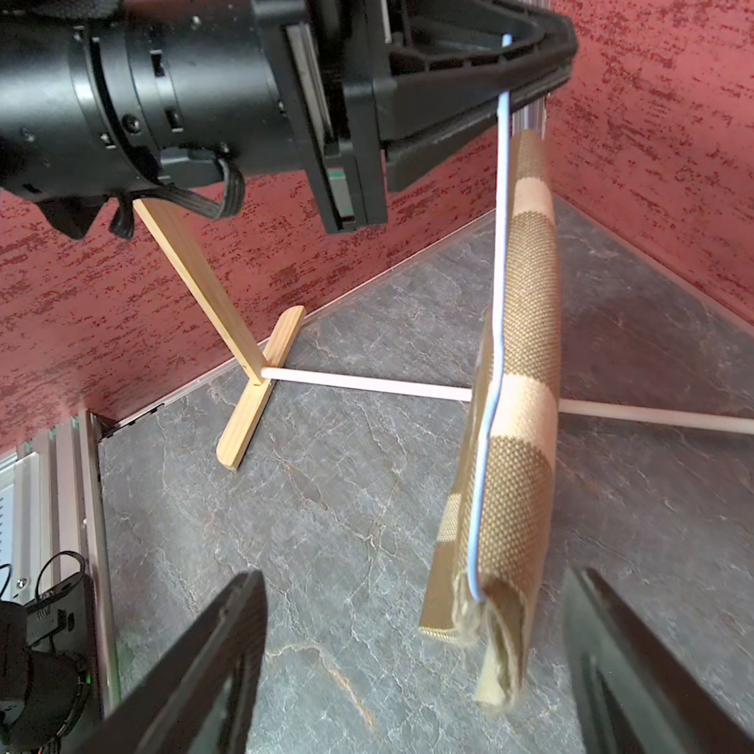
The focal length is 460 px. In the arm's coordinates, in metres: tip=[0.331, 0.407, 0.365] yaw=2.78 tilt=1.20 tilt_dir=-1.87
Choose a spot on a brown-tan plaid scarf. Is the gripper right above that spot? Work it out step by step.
Brown-tan plaid scarf: pixel (525, 333)
Going straight down, the gripper lands at: (485, 729)
Offset right in the picture ≈ 0.043 m
Offset up in the picture ≈ 0.113 m
Picture right, in the arm's axes = (cos(yaw), sin(yaw)) = (cos(2.78), sin(2.78)) = (-0.935, 0.354)
Picture up, in the arm's axes = (-sin(yaw), cos(yaw)) = (-0.354, -0.935)
Move = offset right × picture right + offset up × picture up = 0.043 × (-0.935, 0.354) + 0.113 × (-0.354, -0.935) = (-0.080, -0.090) m
Target = tip + move = (0.331, 0.407) + (-0.080, -0.090) = (0.251, 0.317) m
Distance to move = √((-0.080)² + (-0.090)²) = 0.120 m
Lined up (within 0.02 m)? 0.120 ≥ 0.02, so no
